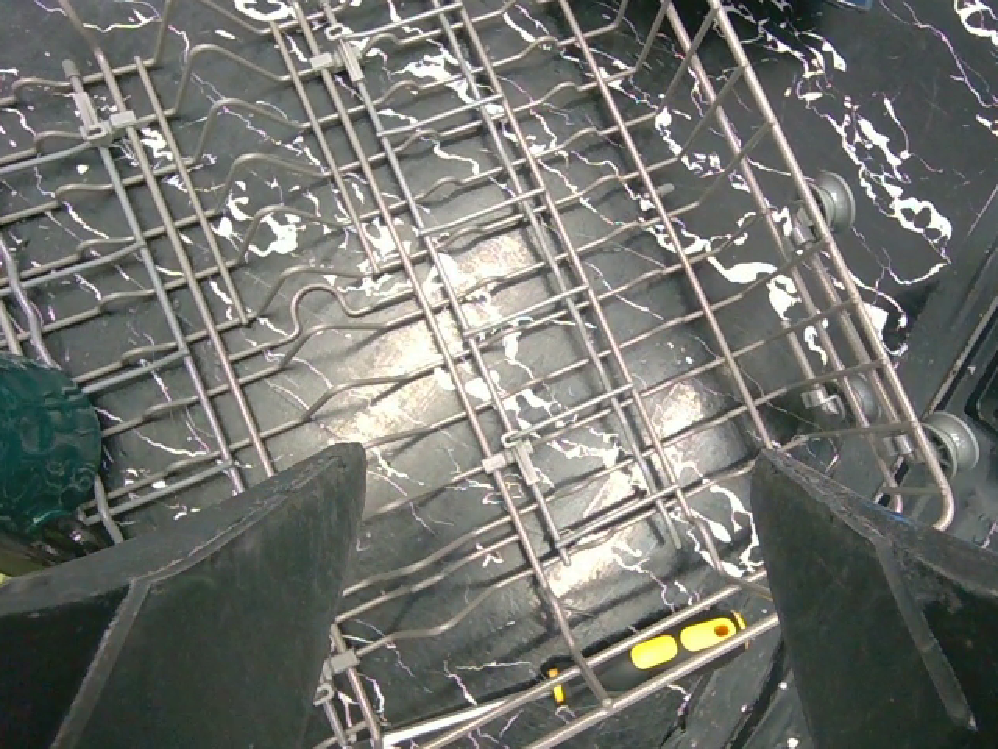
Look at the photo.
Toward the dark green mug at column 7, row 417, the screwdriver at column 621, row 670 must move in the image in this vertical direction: up.
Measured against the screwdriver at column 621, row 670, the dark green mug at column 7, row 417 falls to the left in the image.
